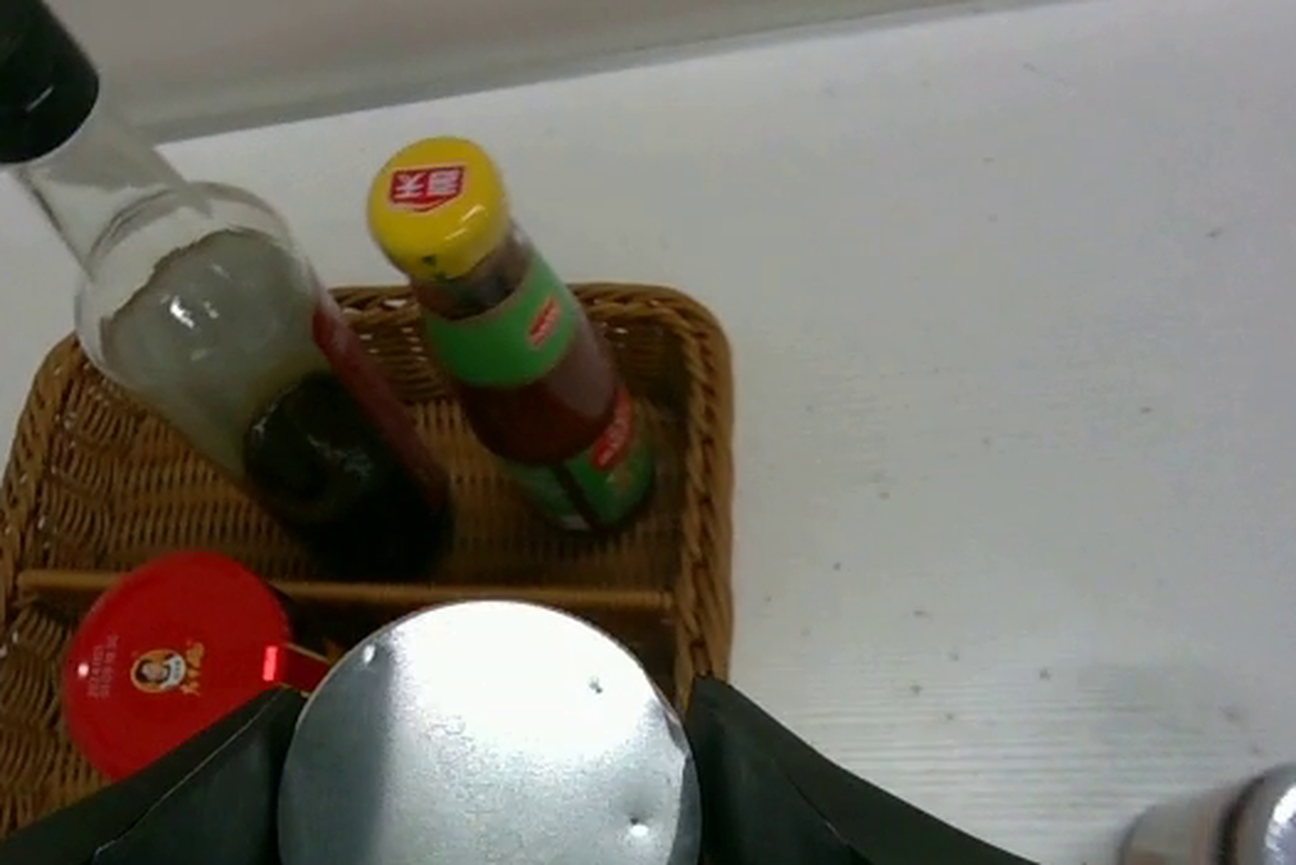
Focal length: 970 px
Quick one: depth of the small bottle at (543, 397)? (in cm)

I'd say 28.4 centimetres.

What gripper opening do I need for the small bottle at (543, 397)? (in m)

Roughly 0.041 metres.

